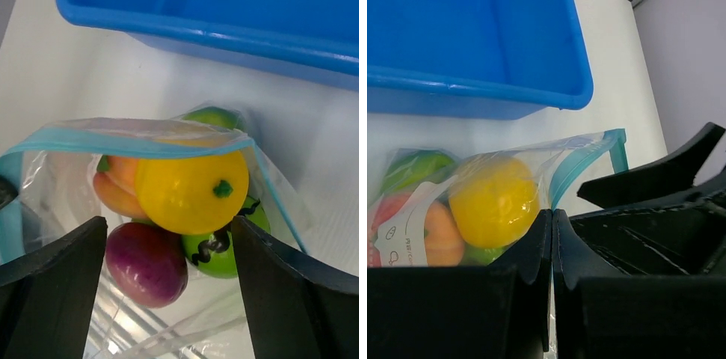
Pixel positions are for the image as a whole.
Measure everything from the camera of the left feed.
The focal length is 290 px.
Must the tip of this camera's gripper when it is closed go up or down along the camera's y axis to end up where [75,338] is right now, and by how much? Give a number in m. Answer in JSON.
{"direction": "down", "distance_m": 0.035}

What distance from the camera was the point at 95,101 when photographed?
1.405 ft

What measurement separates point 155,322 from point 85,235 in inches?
11.14

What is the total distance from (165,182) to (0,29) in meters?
0.63

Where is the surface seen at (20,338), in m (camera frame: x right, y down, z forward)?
(-0.036, 0.036, 0.065)

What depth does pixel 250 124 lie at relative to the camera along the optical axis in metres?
0.32

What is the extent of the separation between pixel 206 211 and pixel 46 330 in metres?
0.12

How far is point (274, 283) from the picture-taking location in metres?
0.09

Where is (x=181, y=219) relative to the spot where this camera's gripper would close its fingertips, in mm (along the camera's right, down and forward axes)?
(7, 4, 38)

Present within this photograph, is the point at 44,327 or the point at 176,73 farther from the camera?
the point at 176,73

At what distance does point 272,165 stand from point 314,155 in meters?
0.04

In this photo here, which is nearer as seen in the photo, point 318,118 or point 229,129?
point 229,129

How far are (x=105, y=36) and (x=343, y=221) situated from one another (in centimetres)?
39.4

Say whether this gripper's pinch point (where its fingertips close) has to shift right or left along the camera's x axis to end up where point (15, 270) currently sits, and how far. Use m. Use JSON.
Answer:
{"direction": "left", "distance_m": 0.039}

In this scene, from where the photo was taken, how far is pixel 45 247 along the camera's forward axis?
0.326 feet

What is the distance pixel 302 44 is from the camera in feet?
0.59

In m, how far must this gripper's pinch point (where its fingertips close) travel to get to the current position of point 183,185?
0.04

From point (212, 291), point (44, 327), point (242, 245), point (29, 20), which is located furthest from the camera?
point (29, 20)

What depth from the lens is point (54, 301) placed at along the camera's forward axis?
0.08m

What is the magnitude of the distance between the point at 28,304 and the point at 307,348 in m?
0.07

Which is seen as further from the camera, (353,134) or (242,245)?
(353,134)

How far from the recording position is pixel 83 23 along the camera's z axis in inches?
11.00

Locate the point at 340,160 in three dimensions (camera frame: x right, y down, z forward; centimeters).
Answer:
(15.0, -1.8, 27.5)

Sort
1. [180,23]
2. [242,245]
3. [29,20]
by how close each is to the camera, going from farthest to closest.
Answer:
[29,20] → [180,23] → [242,245]

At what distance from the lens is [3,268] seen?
0.08 metres

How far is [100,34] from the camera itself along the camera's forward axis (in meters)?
0.43

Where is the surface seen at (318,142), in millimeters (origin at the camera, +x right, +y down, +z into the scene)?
(135, -36, 285)
